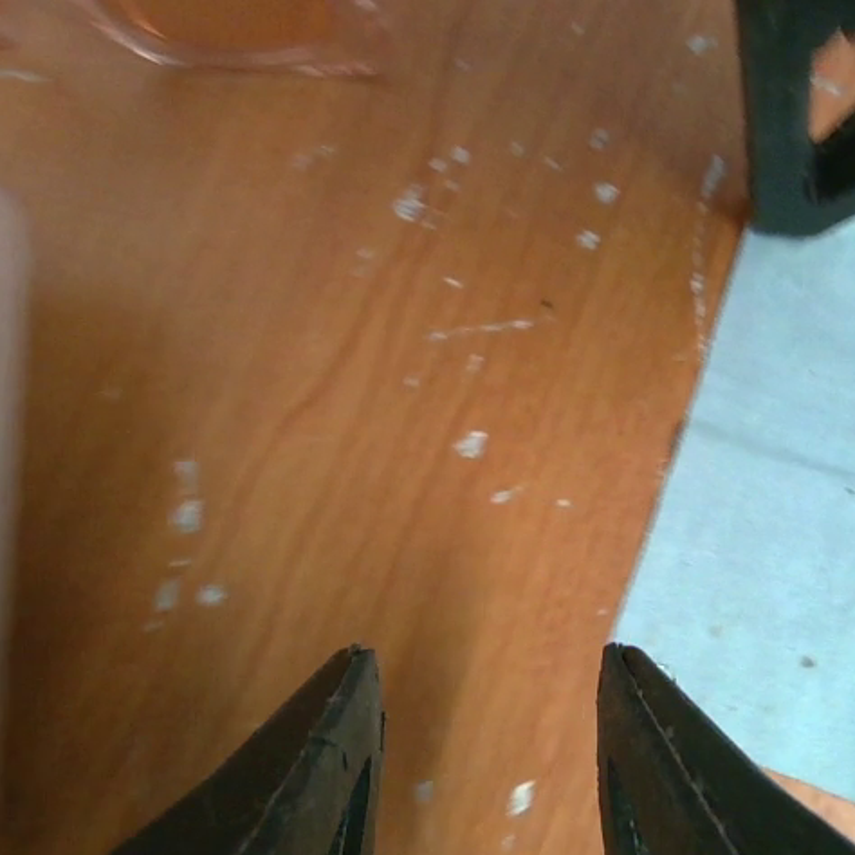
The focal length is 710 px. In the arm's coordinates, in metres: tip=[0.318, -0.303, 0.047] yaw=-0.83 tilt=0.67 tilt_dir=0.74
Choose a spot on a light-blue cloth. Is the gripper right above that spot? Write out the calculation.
Light-blue cloth: at (846, 587)
Where the gripper would land: (487, 667)
Offset right in the picture ~ 0.071 m
Offset up in the picture ~ 0.015 m
Picture right, in the arm's axes = (cos(yaw), sin(yaw)) = (cos(-0.83), sin(-0.83)) = (0.675, -0.738)
Picture up, in the arm's axes = (-sin(yaw), cos(yaw)) = (0.738, 0.675)
Move = offset right * picture right + offset up * picture up = 0.071 * (0.675, -0.738) + 0.015 * (0.738, 0.675) = (0.059, -0.042) m
Goal = tip + move = (0.318, -0.303) + (0.059, -0.042) = (0.377, -0.345) m
Distance to move = sqrt(0.059**2 + (-0.042)**2) = 0.072 m
Lined up (within 0.02 m)? 0.072 >= 0.02, so no
